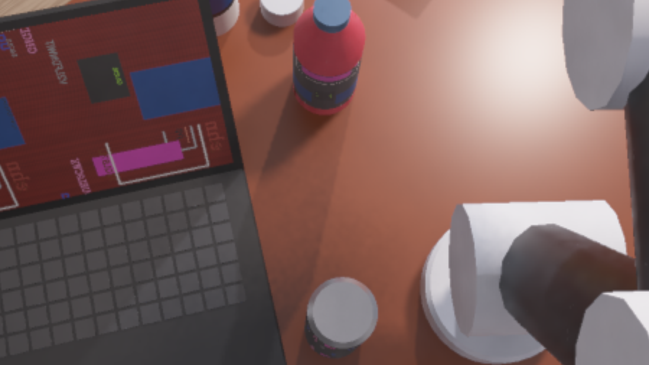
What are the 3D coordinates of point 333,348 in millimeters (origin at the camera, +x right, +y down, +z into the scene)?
(7, 124, 622)

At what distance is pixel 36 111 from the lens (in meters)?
0.69

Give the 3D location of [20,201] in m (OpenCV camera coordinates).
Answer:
(-0.269, 0.017, 0.738)

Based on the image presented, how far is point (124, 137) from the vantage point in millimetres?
719

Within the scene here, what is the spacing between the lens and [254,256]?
74.8cm

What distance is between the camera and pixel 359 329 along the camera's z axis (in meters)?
0.61

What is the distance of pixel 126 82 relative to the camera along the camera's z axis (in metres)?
0.69

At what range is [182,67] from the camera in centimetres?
68.7

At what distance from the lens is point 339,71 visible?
69.9 cm

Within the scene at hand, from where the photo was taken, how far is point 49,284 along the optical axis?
0.73 m

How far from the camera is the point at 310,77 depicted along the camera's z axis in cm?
71.8
